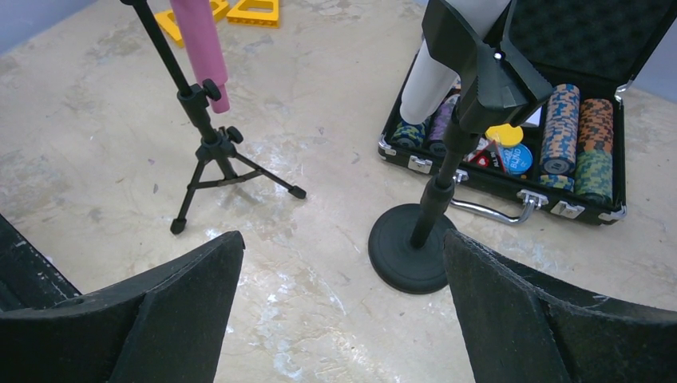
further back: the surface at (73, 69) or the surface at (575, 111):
The surface at (73, 69)
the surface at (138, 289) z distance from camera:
8.3 centimeters
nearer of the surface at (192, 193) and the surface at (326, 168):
The surface at (192, 193)
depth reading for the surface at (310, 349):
36.0 centimeters
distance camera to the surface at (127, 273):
40.2 centimeters
